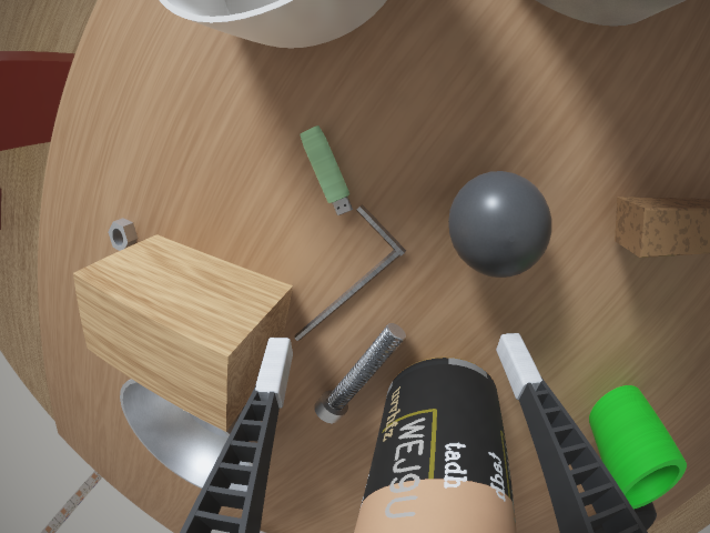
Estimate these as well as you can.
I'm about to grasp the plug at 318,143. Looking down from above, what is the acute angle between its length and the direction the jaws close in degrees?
67 deg
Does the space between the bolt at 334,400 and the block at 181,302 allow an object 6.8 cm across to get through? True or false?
false
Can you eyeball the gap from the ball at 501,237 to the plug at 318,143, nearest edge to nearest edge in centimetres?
4.6 cm
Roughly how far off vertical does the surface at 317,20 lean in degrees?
2 deg
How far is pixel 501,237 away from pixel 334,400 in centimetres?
13.4 cm
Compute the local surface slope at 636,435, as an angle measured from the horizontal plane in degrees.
88 deg
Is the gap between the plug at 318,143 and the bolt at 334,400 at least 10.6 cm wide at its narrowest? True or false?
false
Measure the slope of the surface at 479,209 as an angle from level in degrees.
42 deg
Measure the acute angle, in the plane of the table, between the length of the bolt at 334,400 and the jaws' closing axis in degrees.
59 deg
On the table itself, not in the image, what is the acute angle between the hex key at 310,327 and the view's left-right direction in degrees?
45 deg
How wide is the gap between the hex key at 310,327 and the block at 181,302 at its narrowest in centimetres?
0.7 cm
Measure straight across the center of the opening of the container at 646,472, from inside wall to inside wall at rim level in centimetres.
3.7 cm
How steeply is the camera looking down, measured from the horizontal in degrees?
66 deg
